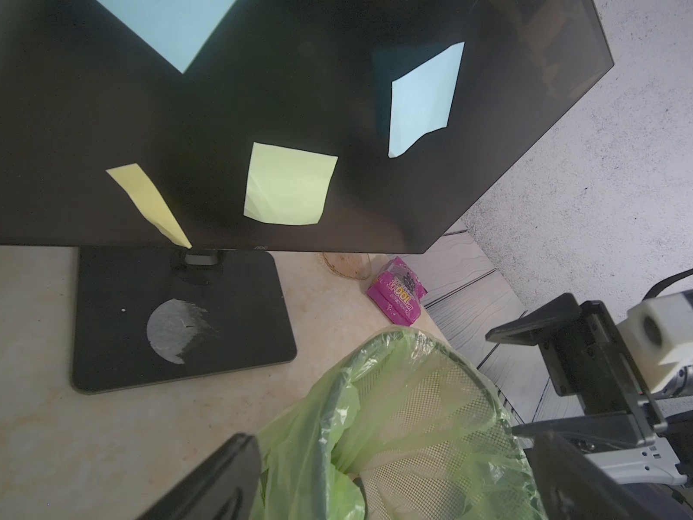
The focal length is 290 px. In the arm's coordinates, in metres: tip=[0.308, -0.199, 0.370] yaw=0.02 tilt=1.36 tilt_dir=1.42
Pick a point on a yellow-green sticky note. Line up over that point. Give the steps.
Yellow-green sticky note: at (129, 176)
Where the gripper would land: below the picture
Error right in the picture ≈ -0.149 m
Error up in the picture ≈ 0.161 m
Picture right, in the arm's axes = (cos(yaw), sin(yaw)) = (cos(0.02), sin(0.02)) = (1.000, 0.020)
Picture up, in the arm's axes = (-sin(yaw), cos(yaw)) = (-0.020, 1.000)
Move = error right · picture right + error up · picture up = -0.149 · (1.000, 0.020) + 0.161 · (-0.020, 1.000) = (-0.152, 0.158) m
New position = tip + move = (0.308, -0.199) + (-0.152, 0.158) = (0.156, -0.041) m
Length of the move = √((-0.152)² + 0.158²) = 0.219 m
Lined up to begin with (within 0.02 m)? 0.219 ≥ 0.02, so no
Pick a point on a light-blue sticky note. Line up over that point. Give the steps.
Light-blue sticky note: at (424, 89)
Where the gripper would land: below the picture
Error right in the picture ≈ 0.006 m
Error up in the picture ≈ 0.252 m
Picture right, in the arm's axes = (cos(yaw), sin(yaw)) = (cos(0.02), sin(0.02)) = (1.000, 0.020)
Picture up, in the arm's axes = (-sin(yaw), cos(yaw)) = (-0.020, 1.000)
Move = error right · picture right + error up · picture up = 0.006 · (1.000, 0.020) + 0.252 · (-0.020, 1.000) = (0.001, 0.252) m
New position = tip + move = (0.308, -0.199) + (0.001, 0.252) = (0.309, 0.053) m
Length of the move = √(0.001² + 0.252²) = 0.252 m
Lined up to begin with (within 0.02 m)? 0.252 ≥ 0.02, so no
